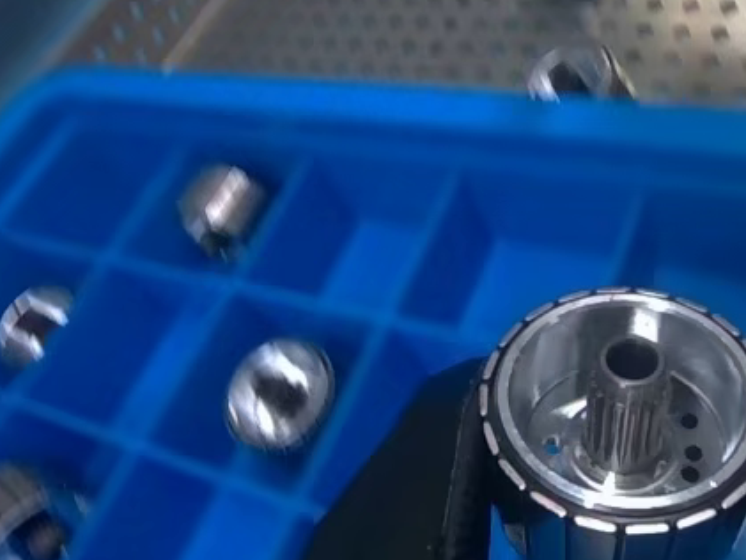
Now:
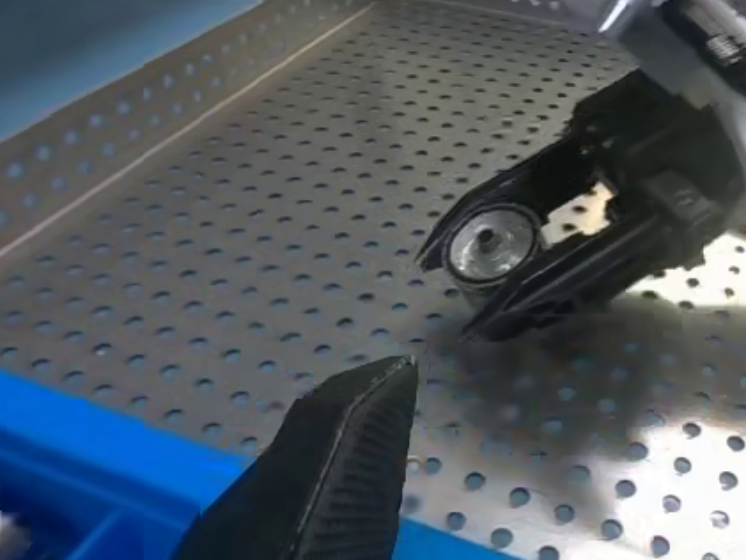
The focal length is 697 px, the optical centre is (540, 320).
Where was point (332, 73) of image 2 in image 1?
out of view
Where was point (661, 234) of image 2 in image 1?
out of view
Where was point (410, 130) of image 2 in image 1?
out of view
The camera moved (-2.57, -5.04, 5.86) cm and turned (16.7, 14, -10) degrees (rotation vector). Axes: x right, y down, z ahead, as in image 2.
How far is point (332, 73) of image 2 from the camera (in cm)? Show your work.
Same point in image 1: out of view, so can't triangulate
Depth ≈ 42.0 cm
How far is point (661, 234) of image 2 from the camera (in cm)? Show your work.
Same point in image 1: out of view, so can't triangulate
Depth ≈ 22.0 cm
